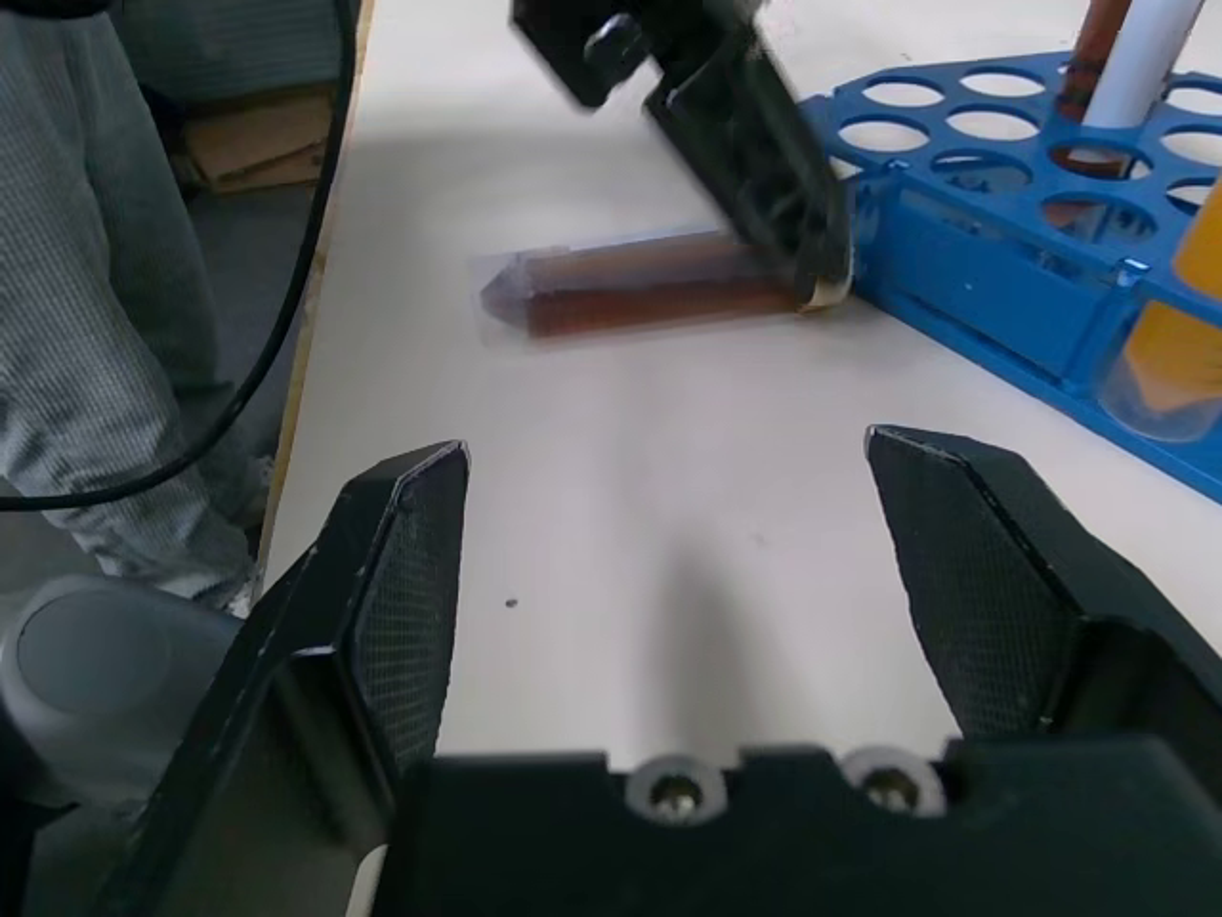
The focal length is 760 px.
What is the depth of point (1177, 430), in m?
0.180
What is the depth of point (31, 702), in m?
0.291
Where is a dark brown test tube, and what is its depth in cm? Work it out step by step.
Pixel: (631, 287)
Edge pixels: (631, 243), (641, 330)
Apparent span = sqrt((641 - 631)^2 + (330 - 243)^2) = 88 px
Actual span ≈ 2.5 cm
Depth = focal length * actual span / apparent span = 760 * 2.5 / 88 = 21.6 cm
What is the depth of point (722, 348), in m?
0.220
